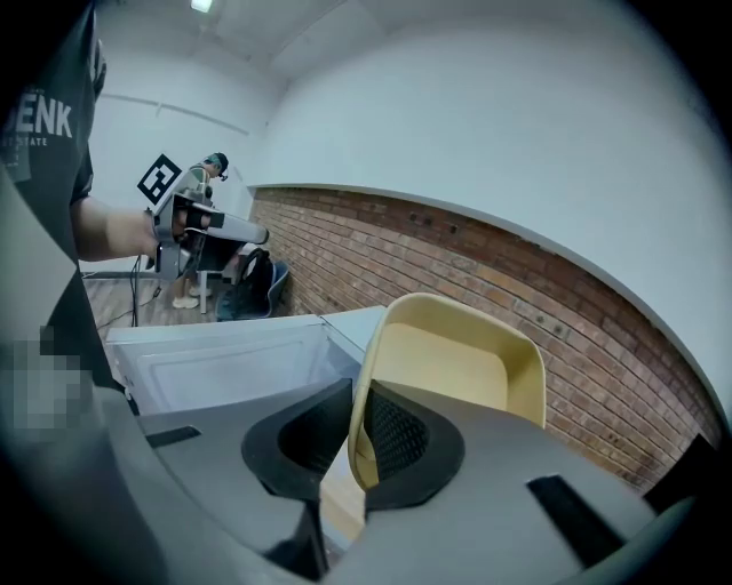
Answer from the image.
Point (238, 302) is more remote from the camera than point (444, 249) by 463 mm.
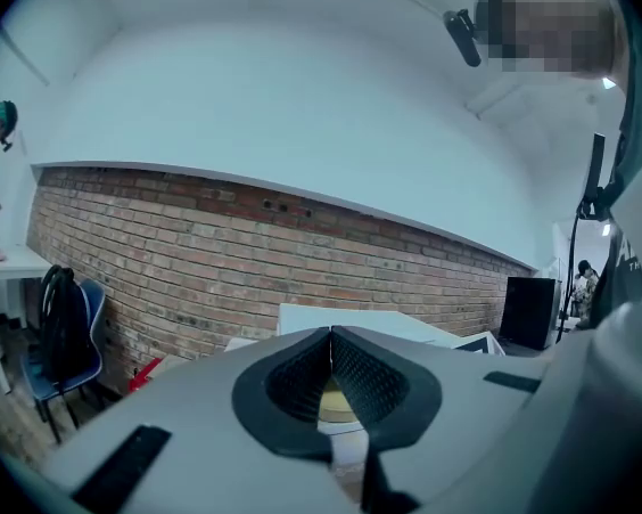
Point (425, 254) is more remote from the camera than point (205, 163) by 405 mm.
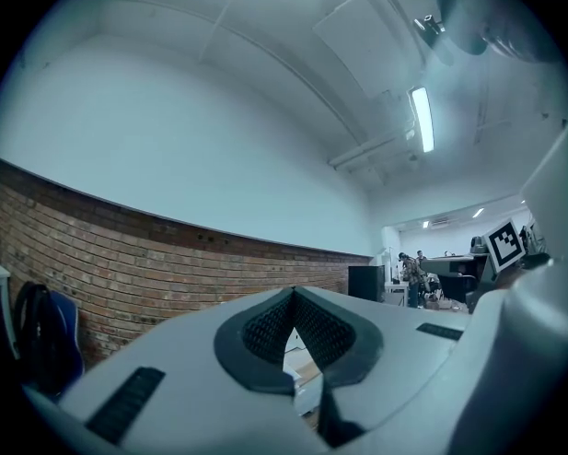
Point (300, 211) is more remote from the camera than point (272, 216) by 255 mm.
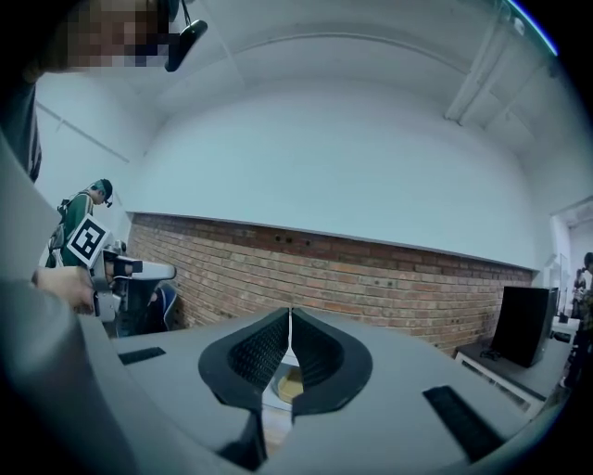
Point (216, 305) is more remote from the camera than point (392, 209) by 213 mm.
